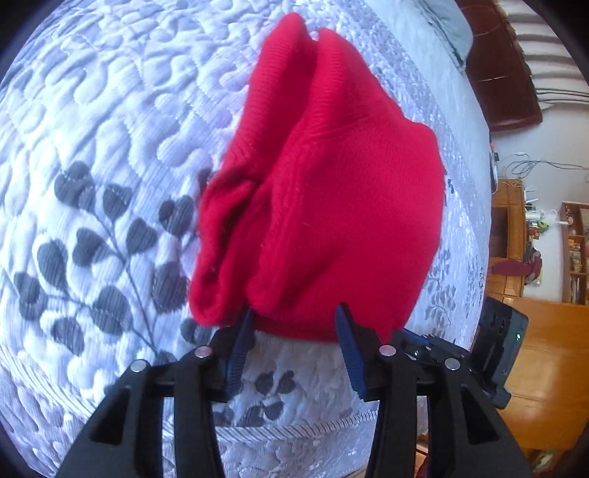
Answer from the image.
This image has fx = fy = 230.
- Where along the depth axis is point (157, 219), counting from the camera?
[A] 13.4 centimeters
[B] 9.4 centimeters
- B
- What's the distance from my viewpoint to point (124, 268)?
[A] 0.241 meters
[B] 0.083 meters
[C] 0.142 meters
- B
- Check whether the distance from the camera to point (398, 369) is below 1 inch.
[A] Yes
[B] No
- B
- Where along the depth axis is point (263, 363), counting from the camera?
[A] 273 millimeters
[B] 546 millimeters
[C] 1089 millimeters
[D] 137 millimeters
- D
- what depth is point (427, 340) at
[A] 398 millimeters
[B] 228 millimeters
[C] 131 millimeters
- B
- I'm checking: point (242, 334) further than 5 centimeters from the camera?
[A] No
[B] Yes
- B
